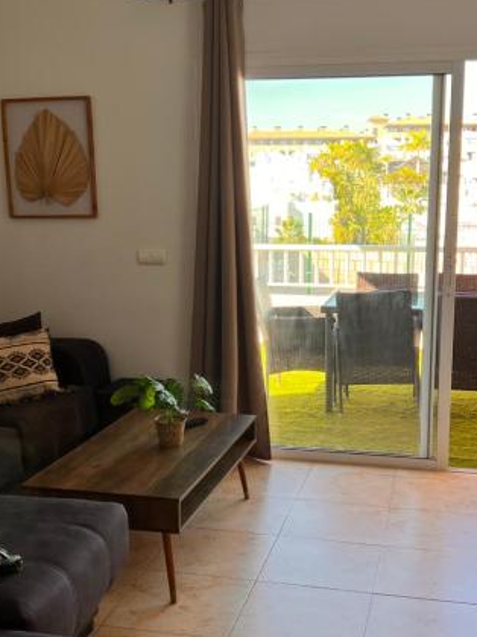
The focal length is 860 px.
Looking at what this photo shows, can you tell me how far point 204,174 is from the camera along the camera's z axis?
14.2ft

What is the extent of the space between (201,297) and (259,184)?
68cm

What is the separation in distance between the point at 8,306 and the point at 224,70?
1.78 metres

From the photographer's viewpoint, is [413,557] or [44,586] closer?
[44,586]

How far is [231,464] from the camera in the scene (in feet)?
12.4

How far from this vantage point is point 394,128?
14.2 feet

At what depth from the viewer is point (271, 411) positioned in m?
4.71

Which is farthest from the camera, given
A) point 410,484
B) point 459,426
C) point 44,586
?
point 459,426

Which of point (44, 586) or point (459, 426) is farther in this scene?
point (459, 426)

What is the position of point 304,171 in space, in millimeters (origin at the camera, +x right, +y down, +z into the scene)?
(344, -765, 4466)

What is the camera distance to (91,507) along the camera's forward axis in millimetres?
2781

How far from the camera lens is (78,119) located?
457 cm

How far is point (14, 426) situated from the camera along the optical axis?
12.3 feet

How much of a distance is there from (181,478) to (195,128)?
2.03 m

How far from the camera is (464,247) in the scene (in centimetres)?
791

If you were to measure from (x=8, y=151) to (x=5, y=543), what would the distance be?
2.76 metres

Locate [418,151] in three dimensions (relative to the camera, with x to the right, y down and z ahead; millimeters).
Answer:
(904, -838, 4299)

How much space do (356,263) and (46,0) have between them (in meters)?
2.12

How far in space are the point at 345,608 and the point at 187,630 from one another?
573 millimetres

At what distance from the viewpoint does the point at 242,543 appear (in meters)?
3.59

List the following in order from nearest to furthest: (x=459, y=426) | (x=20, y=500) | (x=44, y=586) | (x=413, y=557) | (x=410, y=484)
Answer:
(x=44, y=586)
(x=20, y=500)
(x=413, y=557)
(x=410, y=484)
(x=459, y=426)

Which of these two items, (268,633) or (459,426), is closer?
(268,633)

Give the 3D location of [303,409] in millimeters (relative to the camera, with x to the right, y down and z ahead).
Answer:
(355, 501, 4688)
